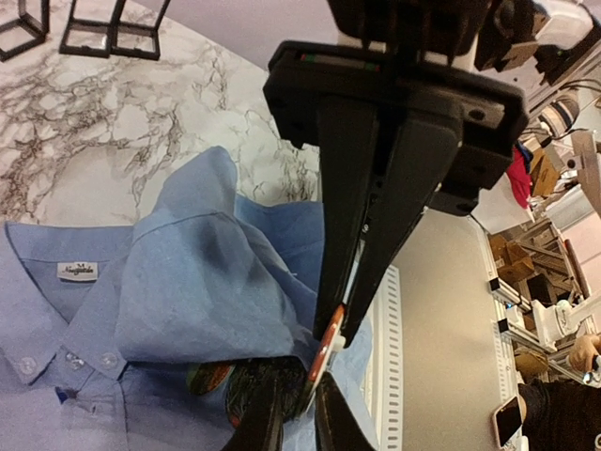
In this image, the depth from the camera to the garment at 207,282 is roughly 12.3 centimeters.
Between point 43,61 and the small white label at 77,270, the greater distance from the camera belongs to point 43,61.
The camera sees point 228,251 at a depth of 13.7 centimeters.
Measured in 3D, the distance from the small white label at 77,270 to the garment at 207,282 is 15.8 centimeters.
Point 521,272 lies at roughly 251.9 centimeters from the camera.
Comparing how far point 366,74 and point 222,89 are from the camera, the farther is point 222,89.
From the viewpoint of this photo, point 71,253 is 20.9 centimeters away.
